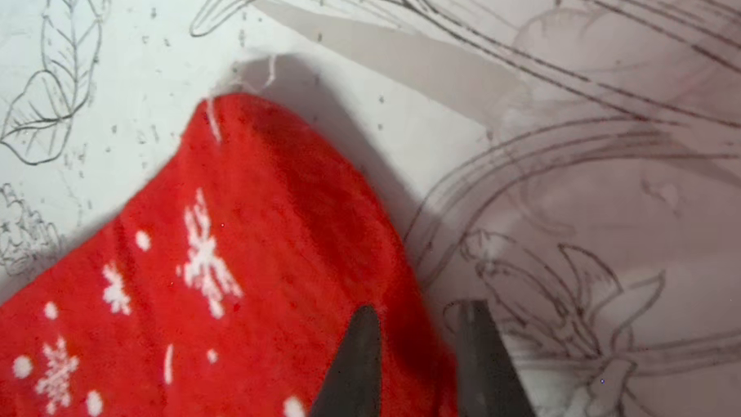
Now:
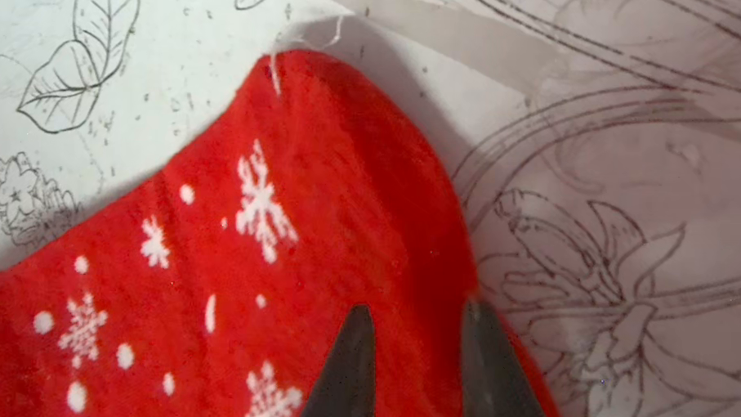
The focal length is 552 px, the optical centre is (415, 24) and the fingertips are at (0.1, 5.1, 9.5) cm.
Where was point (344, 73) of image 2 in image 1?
[279, 118]
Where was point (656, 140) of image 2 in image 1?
[630, 178]
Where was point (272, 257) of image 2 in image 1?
[218, 312]
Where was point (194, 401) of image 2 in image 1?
out of view
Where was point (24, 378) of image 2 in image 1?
out of view
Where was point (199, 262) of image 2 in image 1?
[157, 310]
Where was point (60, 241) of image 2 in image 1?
[31, 287]
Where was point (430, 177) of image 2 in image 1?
[374, 227]
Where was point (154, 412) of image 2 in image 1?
out of view
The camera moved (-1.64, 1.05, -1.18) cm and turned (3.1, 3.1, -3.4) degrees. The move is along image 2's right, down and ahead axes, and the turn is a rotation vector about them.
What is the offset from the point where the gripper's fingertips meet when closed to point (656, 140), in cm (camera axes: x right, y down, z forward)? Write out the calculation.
Match in image 1: (630, 178)
Lens distortion: small
Without the rotation = (630, 178) rotated by (-3.1, -3.1, 3.4) degrees = (589, 219)
Parallax in y = 219 − 140 = 79 px
Pixels from centre = 219 − 24 = 195 px
Depth = (focal length × move down − pixels from centre × move ahead) / parallax = (552 × 1.05 − 195 × (-1.18)) / 79 = (579.6 − (-230.1)) / 79 = 809.7 / 79 = 10.2 cm
Right of the camera ≈ 4.5 cm
Down from the camera ≈ 2.0 cm
Offset = (right, down, depth) − fingertips = (4.5, 2.0, 10.2) − (0.1, 5.1, 9.5) = (4.4, -3.1, 0.7) cm
Between the fingers? no
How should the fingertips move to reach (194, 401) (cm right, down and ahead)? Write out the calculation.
Match in image 1: out of view, so can't triangulate
Depth by eye ≈ 12.9 cm
Right of the camera ≈ -5.2 cm
Down from the camera ≈ 8.2 cm
Offset = (right, down, depth) − fingertips = (-5.2, 8.2, 12.9) − (0.1, 5.1, 9.5) = (-5.3, 3.1, 3.4) cm
Between the fingers? no
